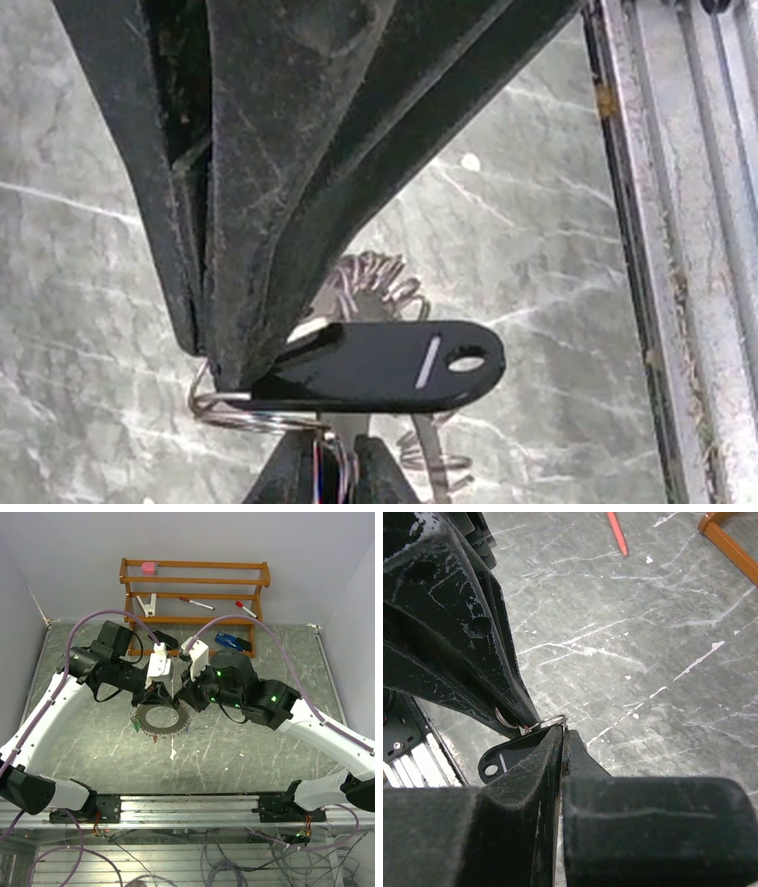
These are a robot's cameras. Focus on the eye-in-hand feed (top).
**Give an estimate of the overall length of the black key tag at column 383, row 369. Report lengths in mm.**
Around 37 mm, longest side.

